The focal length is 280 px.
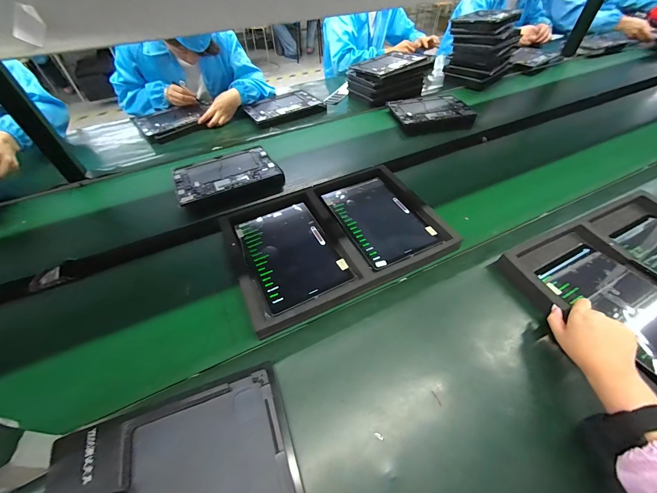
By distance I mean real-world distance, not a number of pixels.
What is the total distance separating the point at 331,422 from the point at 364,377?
78mm

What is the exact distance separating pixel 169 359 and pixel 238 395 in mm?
158

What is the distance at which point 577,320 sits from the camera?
39.9 cm

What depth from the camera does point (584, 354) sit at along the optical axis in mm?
376

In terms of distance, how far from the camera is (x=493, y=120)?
130.9 cm

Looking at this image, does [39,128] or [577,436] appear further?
[39,128]

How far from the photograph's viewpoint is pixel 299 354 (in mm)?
446

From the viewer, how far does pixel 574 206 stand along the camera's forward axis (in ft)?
2.082

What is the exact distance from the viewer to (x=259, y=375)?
1.311ft

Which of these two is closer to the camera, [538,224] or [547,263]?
[547,263]

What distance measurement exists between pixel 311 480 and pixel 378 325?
0.743 feet

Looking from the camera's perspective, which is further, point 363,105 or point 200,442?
point 363,105

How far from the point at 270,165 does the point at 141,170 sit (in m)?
0.391

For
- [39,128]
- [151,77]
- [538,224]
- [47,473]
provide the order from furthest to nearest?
[151,77]
[39,128]
[538,224]
[47,473]

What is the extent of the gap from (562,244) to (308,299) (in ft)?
1.723

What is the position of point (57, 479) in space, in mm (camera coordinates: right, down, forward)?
(-332, 285, 346)

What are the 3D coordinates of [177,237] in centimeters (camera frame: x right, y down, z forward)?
(-33.6, -1.9, 62.6)

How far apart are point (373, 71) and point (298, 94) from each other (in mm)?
286

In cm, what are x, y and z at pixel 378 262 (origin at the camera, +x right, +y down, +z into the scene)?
(9.6, 3.1, 54.9)

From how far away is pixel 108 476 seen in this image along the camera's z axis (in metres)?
0.339

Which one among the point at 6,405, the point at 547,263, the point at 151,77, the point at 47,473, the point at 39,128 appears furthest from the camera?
the point at 151,77

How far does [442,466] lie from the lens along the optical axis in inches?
14.48

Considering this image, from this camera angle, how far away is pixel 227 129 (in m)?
0.959
